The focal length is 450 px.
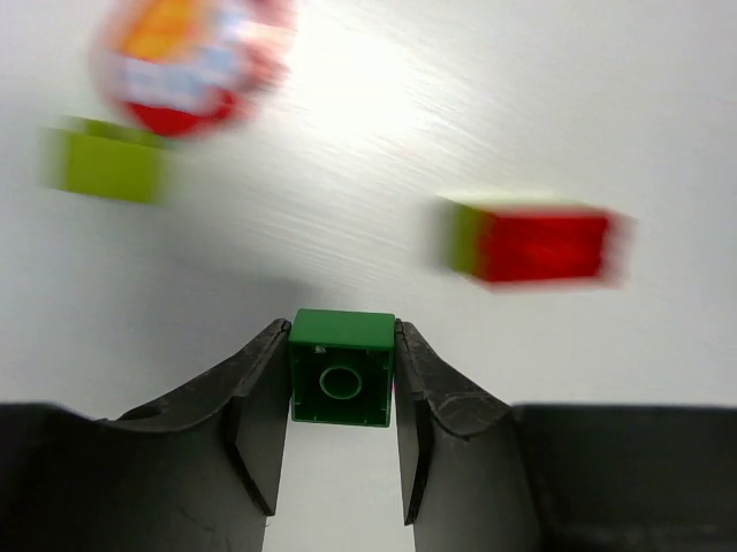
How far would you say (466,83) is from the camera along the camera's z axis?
205 mm

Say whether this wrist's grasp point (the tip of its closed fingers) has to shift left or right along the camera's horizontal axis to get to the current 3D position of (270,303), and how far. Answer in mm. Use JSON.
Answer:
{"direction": "left", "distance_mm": 36}

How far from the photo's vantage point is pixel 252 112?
0.184 m

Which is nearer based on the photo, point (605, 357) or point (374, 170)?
point (374, 170)

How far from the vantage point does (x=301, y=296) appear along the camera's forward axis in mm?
212

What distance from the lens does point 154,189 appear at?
0.158 meters

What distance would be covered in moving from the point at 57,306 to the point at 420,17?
0.195 metres

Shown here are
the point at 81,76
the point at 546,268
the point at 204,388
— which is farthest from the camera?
the point at 546,268

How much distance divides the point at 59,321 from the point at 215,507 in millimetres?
157

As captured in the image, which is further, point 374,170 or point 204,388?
point 374,170

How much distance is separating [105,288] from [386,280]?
124mm

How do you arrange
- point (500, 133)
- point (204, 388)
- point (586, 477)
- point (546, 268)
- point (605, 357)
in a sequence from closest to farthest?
point (586, 477), point (204, 388), point (546, 268), point (500, 133), point (605, 357)

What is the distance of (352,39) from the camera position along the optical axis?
0.187m

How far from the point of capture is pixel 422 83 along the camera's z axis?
0.200 metres

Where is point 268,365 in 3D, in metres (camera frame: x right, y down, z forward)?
(-0.021, 0.020, 0.106)

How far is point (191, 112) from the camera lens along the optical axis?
0.160 meters

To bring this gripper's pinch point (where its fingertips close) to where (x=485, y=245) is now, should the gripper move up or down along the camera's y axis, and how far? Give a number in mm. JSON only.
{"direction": "up", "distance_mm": 31}

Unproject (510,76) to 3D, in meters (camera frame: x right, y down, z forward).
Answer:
(0.070, -0.095, 0.210)

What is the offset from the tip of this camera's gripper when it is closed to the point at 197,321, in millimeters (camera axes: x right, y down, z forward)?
(-68, 2, 53)

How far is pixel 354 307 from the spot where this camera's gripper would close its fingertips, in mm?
72

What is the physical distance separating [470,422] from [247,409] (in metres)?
0.042

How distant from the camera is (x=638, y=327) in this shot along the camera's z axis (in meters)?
0.277

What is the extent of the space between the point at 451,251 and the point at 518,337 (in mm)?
73

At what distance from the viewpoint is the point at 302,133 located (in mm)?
192

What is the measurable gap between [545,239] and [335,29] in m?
0.124

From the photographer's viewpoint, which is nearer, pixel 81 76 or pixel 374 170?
pixel 81 76

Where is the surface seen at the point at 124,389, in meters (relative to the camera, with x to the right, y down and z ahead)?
(-0.106, 0.049, 0.202)
